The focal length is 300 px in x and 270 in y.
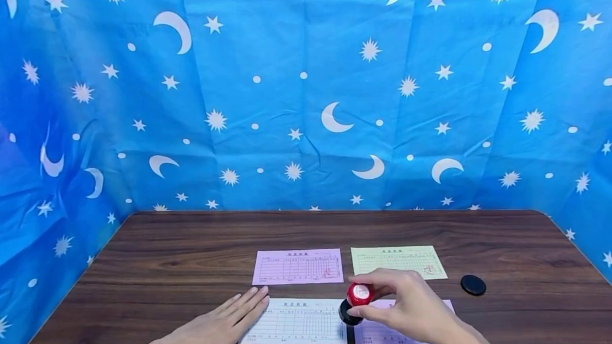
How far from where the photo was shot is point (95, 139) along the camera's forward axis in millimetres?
632

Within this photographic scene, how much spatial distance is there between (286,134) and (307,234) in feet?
0.814

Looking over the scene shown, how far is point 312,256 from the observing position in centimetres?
62.6

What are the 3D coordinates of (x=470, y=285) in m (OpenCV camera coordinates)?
(0.297, 0.227, 0.549)

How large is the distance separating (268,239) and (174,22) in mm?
494

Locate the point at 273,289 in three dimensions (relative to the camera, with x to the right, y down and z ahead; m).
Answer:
(-0.058, 0.235, 0.557)

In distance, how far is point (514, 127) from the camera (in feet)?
1.949

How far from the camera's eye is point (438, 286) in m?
0.558

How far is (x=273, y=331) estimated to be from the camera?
0.506 meters

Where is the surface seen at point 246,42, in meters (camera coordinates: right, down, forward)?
(-0.105, -0.254, 0.533)

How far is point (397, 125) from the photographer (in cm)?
61.1

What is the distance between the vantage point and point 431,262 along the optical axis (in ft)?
1.969

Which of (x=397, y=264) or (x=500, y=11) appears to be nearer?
(x=500, y=11)

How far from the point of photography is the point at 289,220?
73.3 centimetres

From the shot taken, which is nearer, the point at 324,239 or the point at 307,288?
the point at 307,288

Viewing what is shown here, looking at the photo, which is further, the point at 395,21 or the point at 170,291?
the point at 170,291

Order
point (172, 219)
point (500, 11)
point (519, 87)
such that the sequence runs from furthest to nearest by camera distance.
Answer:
point (172, 219), point (519, 87), point (500, 11)

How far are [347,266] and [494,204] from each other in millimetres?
397

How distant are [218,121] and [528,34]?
58.5 cm

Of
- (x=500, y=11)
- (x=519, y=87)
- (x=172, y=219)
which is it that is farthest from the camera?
(x=172, y=219)

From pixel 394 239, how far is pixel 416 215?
10.8 centimetres

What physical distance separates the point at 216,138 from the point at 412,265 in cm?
48.7

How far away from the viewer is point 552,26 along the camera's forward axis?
1.638 ft
